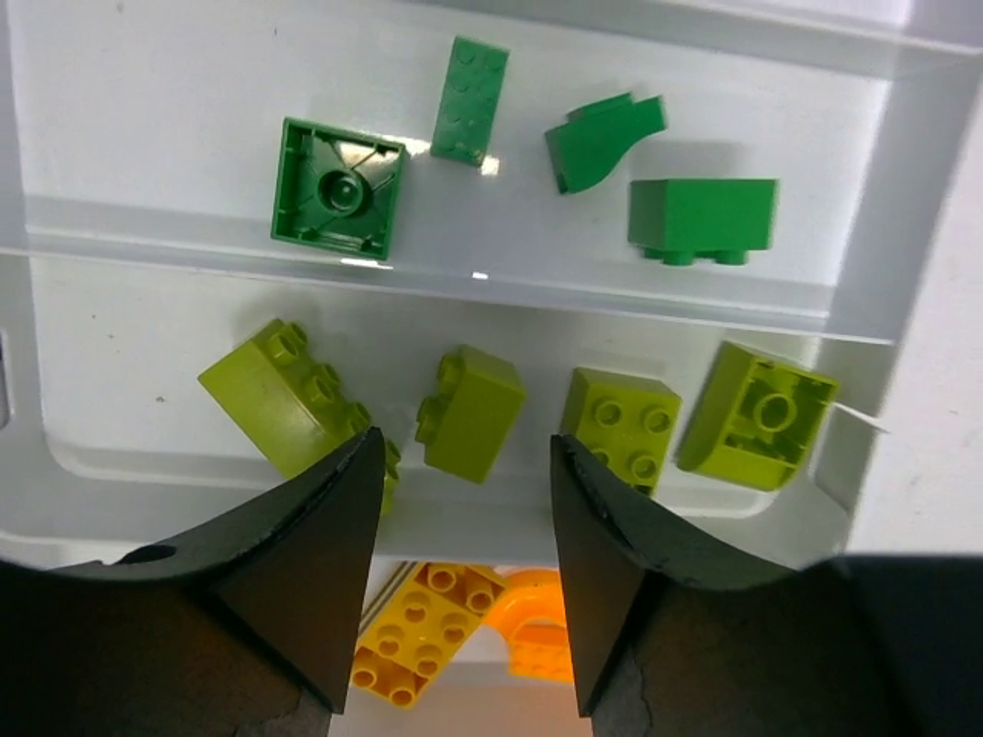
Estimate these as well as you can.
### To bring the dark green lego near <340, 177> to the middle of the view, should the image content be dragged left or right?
right

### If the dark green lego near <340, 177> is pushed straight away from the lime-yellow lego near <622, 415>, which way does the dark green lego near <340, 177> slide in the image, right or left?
left

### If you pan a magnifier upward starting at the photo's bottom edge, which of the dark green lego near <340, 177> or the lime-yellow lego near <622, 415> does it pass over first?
the lime-yellow lego

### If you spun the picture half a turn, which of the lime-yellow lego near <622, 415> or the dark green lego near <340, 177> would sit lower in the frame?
the dark green lego

